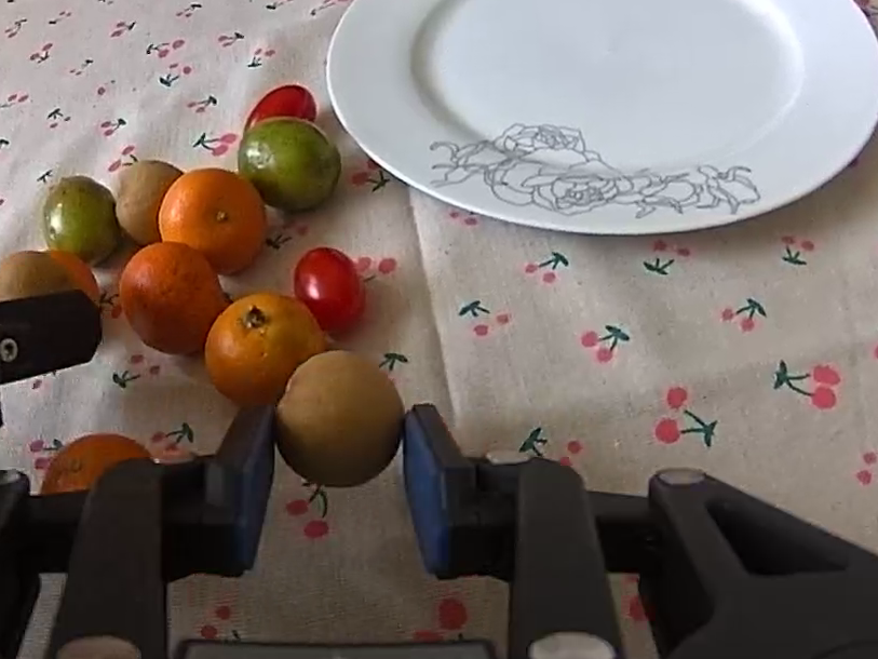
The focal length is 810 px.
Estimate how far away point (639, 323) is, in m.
0.198
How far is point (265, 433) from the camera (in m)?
0.128
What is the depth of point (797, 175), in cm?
20.4
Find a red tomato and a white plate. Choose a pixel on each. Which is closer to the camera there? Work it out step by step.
Red tomato: pixel (329, 283), depth ≈ 21.5 cm
White plate: pixel (611, 69), depth ≈ 27.0 cm
Comparison: 21.5 < 27.0
Closer: red tomato
